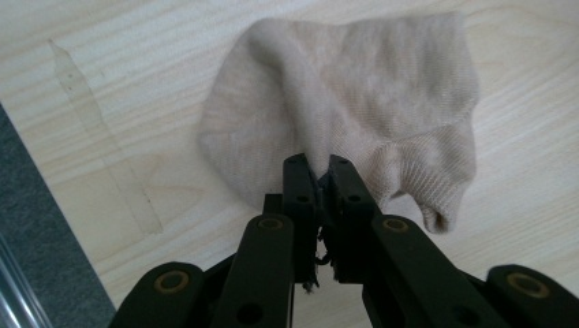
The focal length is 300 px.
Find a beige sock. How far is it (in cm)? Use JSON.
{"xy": [355, 103], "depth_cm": 11.0}
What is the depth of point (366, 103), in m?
0.108
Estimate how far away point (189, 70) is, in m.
0.128
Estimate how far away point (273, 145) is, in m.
0.114
